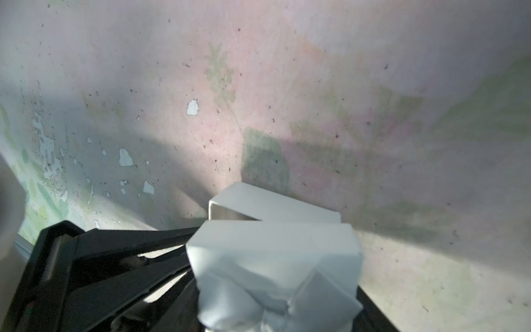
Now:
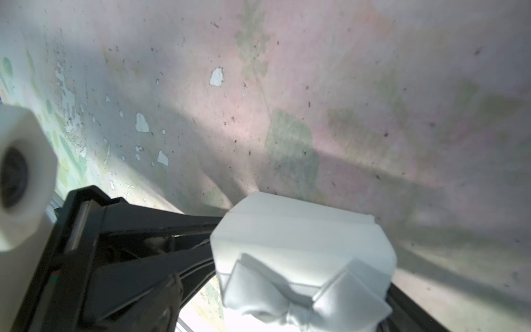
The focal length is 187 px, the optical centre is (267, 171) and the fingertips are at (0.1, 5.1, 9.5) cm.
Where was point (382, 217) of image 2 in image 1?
[348, 205]
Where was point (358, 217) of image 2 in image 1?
[327, 214]
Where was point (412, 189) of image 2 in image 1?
[365, 177]
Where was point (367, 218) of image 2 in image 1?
[335, 215]
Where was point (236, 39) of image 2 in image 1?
[206, 75]
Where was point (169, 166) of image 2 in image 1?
[155, 195]
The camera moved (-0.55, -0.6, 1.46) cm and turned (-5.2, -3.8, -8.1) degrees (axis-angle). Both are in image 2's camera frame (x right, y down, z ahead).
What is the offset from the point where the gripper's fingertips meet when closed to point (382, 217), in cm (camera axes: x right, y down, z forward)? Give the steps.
In image 1: (348, 205)
Lens distortion: small
Without the rotation = (348, 205) rotated by (5.2, 3.8, 8.1) degrees = (357, 201)
Shift in x = 357 - 382 = -25 px
Pixels from centre = 357 - 267 = 90 px
Depth = (focal length * move right - pixels from centre * move ahead) / shift = (187 * (-0.55) - 90 * 1.46) / (-25) = (-102.85 - 131.4) / (-25) = -234.25 / (-25) = 9.4 cm
Right of the camera ≈ 5.8 cm
Down from the camera ≈ 2.1 cm
Offset = (right, down, depth) - fingertips = (5.8, 2.1, 9.4) - (0.1, 5.1, 9.5) = (5.7, -3.0, -0.1) cm
Would the fingertips close on that exact spot? no
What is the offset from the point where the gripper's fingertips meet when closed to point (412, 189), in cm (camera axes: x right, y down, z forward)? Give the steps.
In image 1: (365, 177)
Lens distortion: small
Without the rotation = (365, 177) rotated by (5.2, 3.8, 8.1) degrees = (380, 175)
Shift in x = 380 - 412 = -32 px
Pixels from centre = 380 - 267 = 113 px
Depth = (focal length * move right - pixels from centre * move ahead) / shift = (187 * (-0.55) - 113 * 1.46) / (-32) = (-102.85 - 164.98) / (-32) = -267.83 / (-32) = 8.4 cm
Right of the camera = (x - centre x) * depth / focal length = (412 - 267) * 8.4 / 187 = 6.5 cm
Down from the camera = (y - centre y) * depth / focal length = (189 - 171) * 8.4 / 187 = 0.8 cm
Offset = (right, down, depth) - fingertips = (6.5, 0.8, 8.4) - (0.1, 5.1, 9.5) = (6.4, -4.3, -1.1) cm
Would the fingertips close on that exact spot? no
